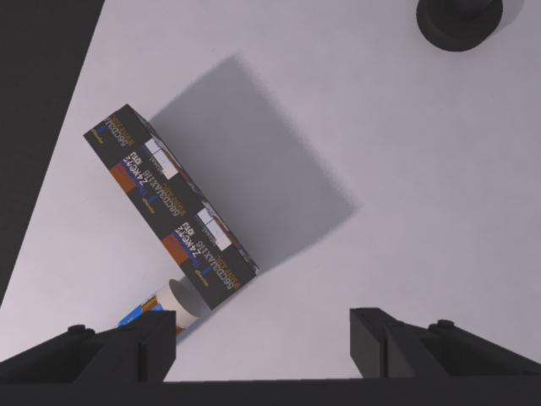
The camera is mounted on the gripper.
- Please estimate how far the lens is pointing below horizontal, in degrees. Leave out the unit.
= 85
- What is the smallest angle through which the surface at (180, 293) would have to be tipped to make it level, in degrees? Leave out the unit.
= 90
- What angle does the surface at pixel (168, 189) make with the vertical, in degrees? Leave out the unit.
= 90
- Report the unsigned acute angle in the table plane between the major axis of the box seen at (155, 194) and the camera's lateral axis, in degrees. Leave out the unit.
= 52
